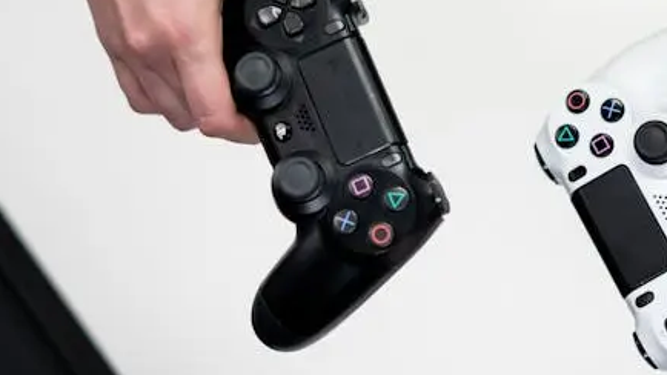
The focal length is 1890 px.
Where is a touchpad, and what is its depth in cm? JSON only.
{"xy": [624, 229], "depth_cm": 86.6}
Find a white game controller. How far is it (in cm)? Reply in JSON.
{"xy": [661, 202], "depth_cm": 86.6}
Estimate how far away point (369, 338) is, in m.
1.10
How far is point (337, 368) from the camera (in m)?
1.09
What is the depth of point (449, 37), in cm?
114.4
